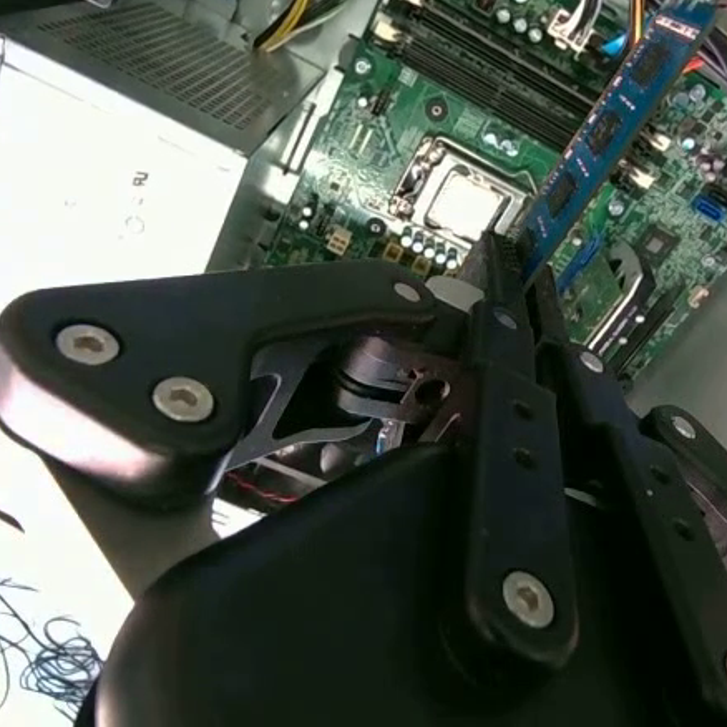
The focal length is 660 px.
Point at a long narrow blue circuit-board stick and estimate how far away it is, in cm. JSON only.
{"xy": [679, 29], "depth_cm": 13.6}
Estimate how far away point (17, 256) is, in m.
0.229
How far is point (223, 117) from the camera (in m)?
0.228
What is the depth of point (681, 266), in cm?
38.8
